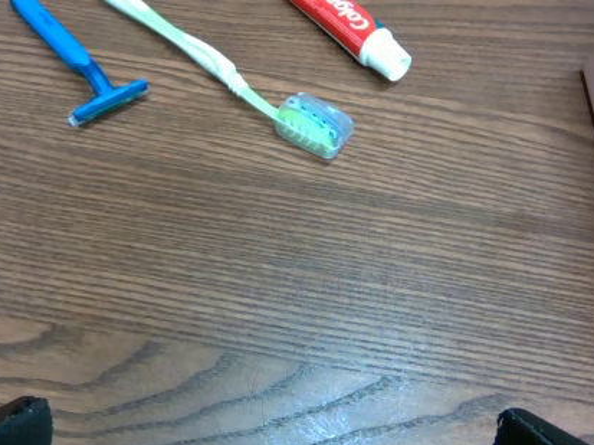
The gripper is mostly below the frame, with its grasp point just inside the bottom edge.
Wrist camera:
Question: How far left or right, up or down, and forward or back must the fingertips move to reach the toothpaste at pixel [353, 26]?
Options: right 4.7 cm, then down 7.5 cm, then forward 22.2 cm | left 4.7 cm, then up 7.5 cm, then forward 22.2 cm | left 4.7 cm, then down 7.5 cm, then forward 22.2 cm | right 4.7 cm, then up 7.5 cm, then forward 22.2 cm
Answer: right 4.7 cm, then up 7.5 cm, then forward 22.2 cm

